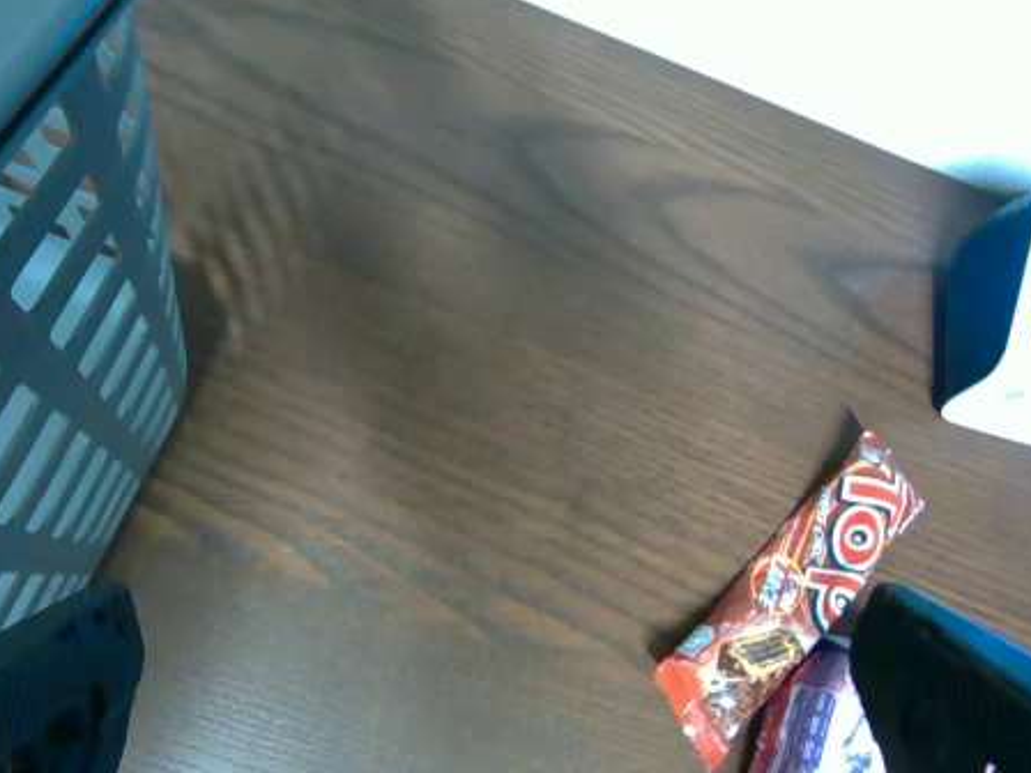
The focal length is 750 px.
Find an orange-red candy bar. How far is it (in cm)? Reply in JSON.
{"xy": [723, 672], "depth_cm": 32.7}
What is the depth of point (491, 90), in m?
0.419
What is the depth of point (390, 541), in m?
0.334
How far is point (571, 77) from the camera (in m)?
0.434
